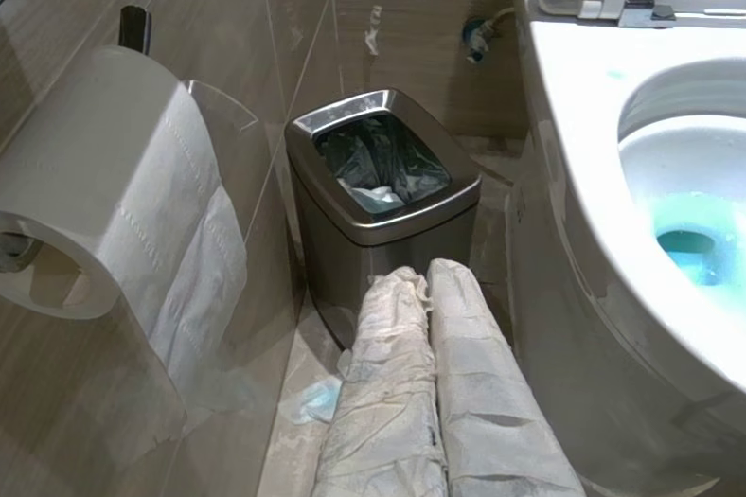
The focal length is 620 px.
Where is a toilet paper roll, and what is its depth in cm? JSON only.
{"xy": [103, 186], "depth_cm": 23.5}
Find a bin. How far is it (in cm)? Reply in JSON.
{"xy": [385, 176], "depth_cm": 86.4}
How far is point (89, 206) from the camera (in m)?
0.23
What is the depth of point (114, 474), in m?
0.43
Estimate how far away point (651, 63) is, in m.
0.59
